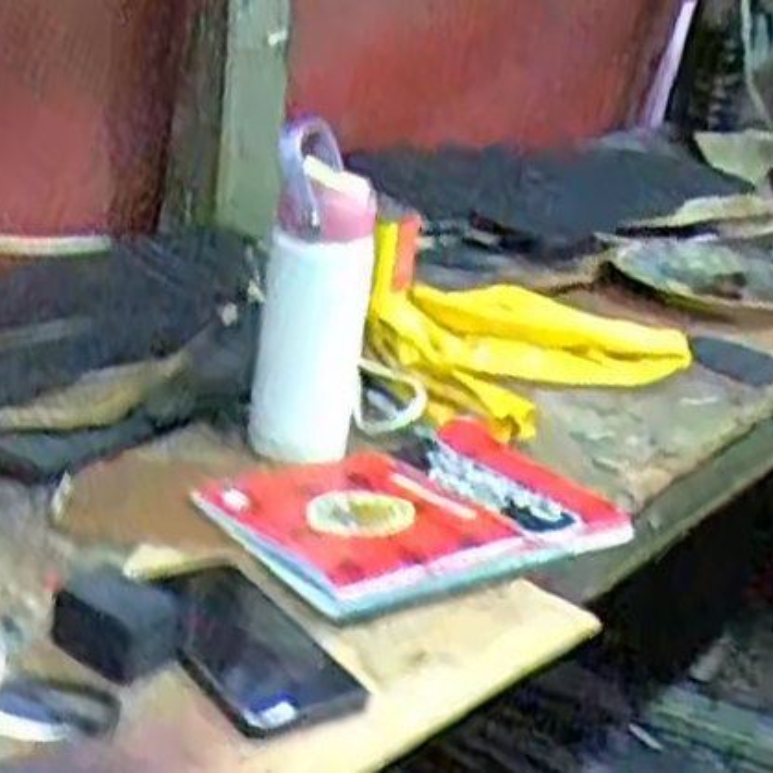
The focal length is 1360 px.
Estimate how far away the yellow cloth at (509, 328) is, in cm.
122.7
